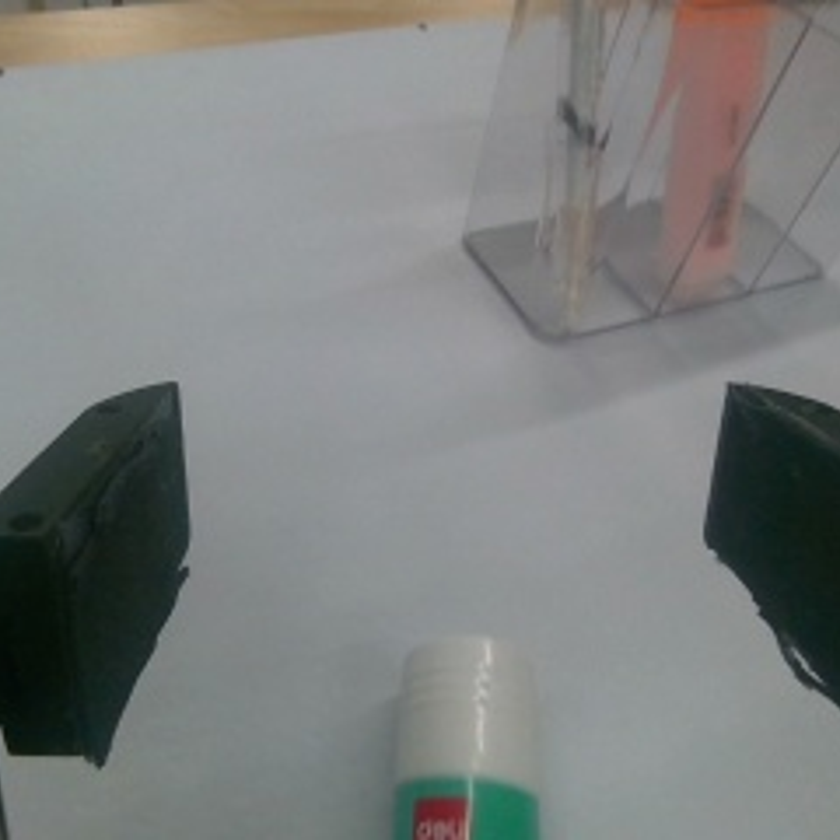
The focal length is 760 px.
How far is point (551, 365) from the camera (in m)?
0.232
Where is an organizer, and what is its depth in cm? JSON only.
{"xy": [715, 159], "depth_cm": 20.1}
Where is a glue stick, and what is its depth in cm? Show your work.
Location: (467, 743)
Edge pixels: (397, 738), (537, 738)
Span in pixels = 537 − 397 = 140 px
Actual span ≈ 2.5 cm
Depth = focal length × actual span ÷ span in pixels = 760 × 2.5 ÷ 140 = 13.6 cm
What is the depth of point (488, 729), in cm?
13.2
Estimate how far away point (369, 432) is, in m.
0.206
